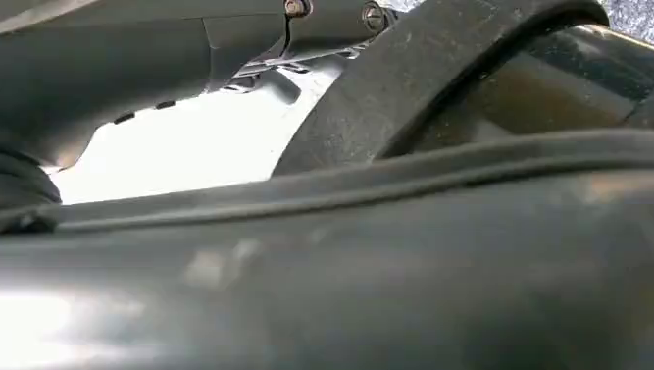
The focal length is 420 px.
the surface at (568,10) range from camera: 2.7 in
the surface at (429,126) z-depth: 2.4 in
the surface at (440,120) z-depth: 2.4 in
